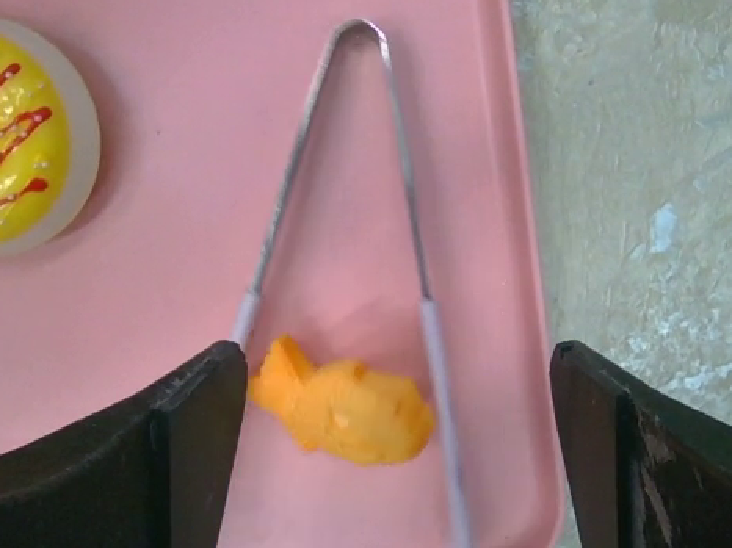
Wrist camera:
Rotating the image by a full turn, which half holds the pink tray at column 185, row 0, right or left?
Left
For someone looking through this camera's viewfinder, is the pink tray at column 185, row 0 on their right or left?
Left
